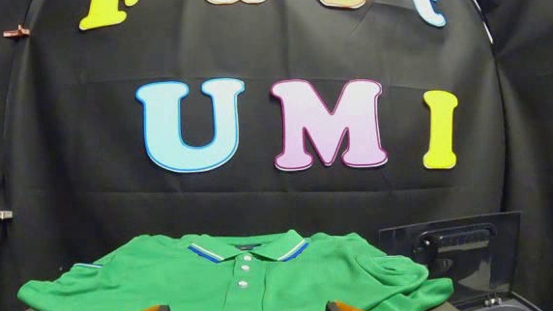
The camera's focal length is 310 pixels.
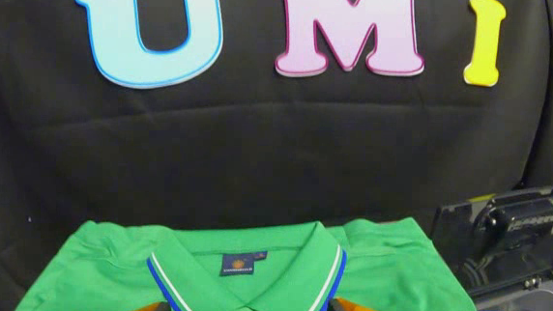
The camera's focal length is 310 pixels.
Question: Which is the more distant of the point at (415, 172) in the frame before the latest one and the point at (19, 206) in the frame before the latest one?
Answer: Given the point at (415, 172) in the frame before the latest one and the point at (19, 206) in the frame before the latest one, the farther one from the lens is the point at (415, 172) in the frame before the latest one.

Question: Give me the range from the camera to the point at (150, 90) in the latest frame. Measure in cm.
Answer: The distance from the camera to the point at (150, 90) in the latest frame is 61.6 cm.

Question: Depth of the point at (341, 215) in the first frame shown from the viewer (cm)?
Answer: The distance from the camera to the point at (341, 215) in the first frame shown comes out to 94.1 cm.

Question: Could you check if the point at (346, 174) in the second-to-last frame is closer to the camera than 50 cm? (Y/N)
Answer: N

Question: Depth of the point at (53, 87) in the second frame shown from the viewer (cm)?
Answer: The point at (53, 87) in the second frame shown appears at a camera distance of 54.5 cm.

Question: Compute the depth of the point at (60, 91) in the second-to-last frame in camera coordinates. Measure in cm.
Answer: From where the picture was taken, the point at (60, 91) in the second-to-last frame is about 79.6 cm away.

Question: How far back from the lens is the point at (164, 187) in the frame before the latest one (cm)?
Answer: The point at (164, 187) in the frame before the latest one sits 85.9 cm from the camera.

